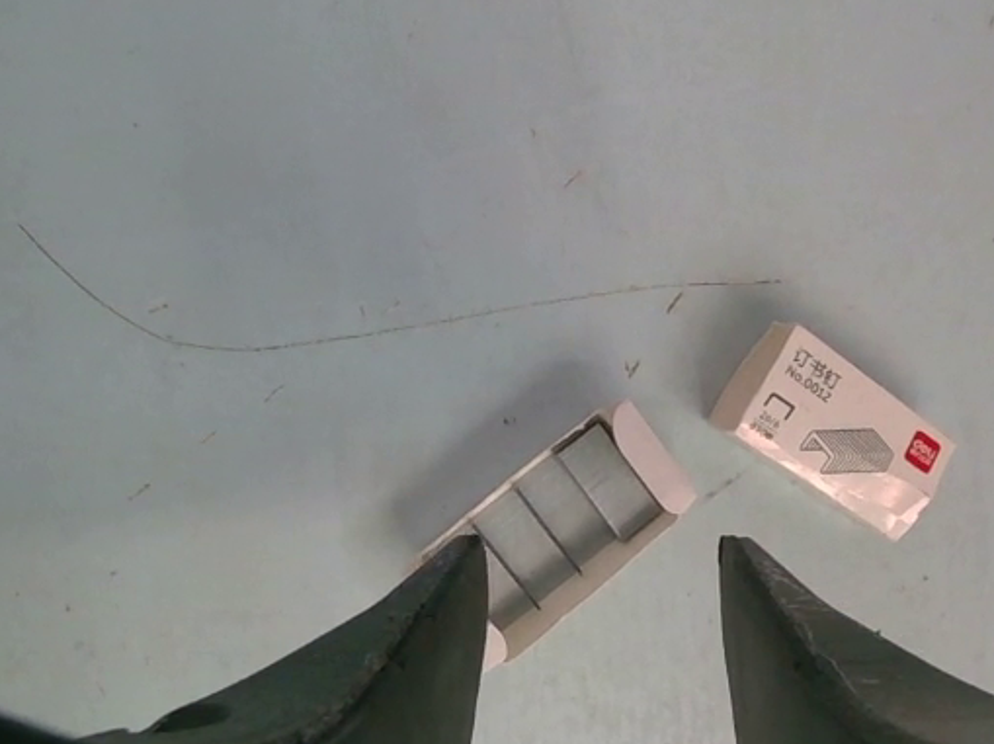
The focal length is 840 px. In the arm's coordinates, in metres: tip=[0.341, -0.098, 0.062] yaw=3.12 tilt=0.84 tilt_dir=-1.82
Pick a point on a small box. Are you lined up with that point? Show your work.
Small box: at (803, 409)
Spot straight below the gripper: (551, 514)
Offset right in the image ≈ 0.057 m
Offset up in the image ≈ 0.024 m
Image right, in the arm's axes = (cos(yaw), sin(yaw)) = (cos(3.12), sin(3.12)) = (-1.000, 0.022)
Image up, in the arm's axes = (-sin(yaw), cos(yaw)) = (-0.022, -1.000)
Move = offset right · image right + offset up · image up = 0.057 · (-1.000, 0.022) + 0.024 · (-0.022, -1.000) = (-0.058, -0.023) m
Goal = tip + move = (0.341, -0.098) + (-0.058, -0.023) = (0.283, -0.121) m
Length of the move = √((-0.058)² + (-0.023)²) = 0.062 m
Lined up (within 0.02 m)? 0.062 ≥ 0.02, so no
